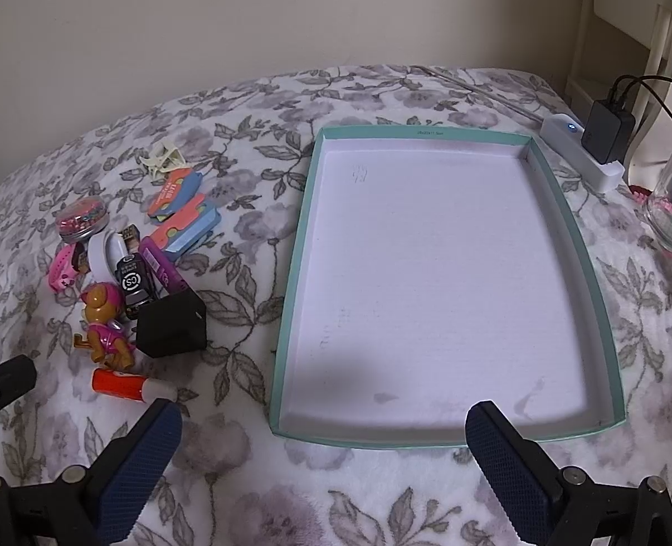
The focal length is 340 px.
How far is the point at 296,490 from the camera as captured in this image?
0.587 feet

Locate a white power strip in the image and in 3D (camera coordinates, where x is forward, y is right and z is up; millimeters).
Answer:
[583, 159], at (299, 280, 135)

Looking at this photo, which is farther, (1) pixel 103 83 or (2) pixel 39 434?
(1) pixel 103 83

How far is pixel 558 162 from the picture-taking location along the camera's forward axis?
32.4 centimetres

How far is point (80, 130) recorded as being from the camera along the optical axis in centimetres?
55.8

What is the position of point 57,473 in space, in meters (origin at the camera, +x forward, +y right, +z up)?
(0.183, -0.240, -0.168)

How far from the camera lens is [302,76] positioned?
1.601 feet

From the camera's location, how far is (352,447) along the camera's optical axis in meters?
0.19

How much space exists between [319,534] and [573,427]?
18.1 cm

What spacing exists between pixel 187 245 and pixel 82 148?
18.66 inches

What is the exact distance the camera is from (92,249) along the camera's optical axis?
0.841 feet

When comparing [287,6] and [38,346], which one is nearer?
[38,346]

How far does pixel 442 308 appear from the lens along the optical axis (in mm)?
238

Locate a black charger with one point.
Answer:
[608,132]

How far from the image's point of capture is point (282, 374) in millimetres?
197

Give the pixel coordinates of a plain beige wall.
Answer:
(226,4)

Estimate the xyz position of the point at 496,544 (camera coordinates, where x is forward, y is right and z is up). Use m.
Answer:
(0.143, 0.101, -0.162)

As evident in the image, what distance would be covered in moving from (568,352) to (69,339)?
1.436 feet

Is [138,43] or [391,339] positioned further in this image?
[138,43]

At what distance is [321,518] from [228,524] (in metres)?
0.06
